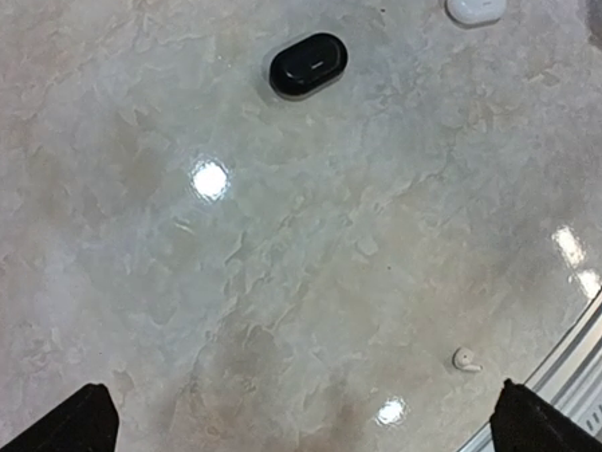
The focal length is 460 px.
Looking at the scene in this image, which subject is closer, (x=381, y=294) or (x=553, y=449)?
(x=553, y=449)

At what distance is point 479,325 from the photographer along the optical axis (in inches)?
14.62

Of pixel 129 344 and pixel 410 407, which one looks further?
pixel 410 407

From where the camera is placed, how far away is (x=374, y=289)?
1.175 feet

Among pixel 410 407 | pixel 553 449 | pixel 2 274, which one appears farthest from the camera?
pixel 410 407

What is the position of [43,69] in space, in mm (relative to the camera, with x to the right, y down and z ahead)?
(-216, -126, 323)

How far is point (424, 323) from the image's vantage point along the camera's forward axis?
36.3cm

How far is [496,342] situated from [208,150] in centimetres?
29.5

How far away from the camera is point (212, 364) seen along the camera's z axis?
1.096ft

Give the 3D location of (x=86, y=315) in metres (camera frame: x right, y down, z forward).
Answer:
(-0.163, 0.071, 0.320)

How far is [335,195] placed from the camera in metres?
0.357

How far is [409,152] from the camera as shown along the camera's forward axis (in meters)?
0.370

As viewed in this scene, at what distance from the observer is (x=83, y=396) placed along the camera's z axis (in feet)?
0.288

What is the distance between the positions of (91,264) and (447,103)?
1.064 feet

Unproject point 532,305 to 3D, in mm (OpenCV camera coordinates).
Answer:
(213, 76, 382)

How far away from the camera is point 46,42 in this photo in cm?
32.4

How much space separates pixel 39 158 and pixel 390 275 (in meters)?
0.296

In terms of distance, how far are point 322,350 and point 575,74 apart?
38.2 centimetres

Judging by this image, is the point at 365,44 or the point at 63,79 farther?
the point at 365,44

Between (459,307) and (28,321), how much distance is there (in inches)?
13.82

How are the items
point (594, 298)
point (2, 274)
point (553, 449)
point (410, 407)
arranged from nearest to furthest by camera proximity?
point (553, 449) < point (2, 274) < point (410, 407) < point (594, 298)

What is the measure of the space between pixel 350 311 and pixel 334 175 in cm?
10.8

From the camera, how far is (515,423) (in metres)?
0.088
